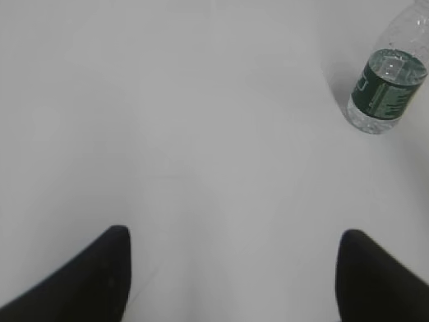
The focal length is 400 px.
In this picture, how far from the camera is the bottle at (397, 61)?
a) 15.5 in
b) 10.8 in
a)
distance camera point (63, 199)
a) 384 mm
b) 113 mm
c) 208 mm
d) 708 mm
a)
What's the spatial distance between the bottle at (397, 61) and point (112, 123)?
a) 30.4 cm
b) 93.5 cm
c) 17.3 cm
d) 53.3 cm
a)
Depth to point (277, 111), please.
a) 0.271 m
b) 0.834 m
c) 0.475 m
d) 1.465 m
c)
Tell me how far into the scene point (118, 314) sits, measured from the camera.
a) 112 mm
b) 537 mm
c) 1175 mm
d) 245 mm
a)
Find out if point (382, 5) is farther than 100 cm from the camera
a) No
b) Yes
a)
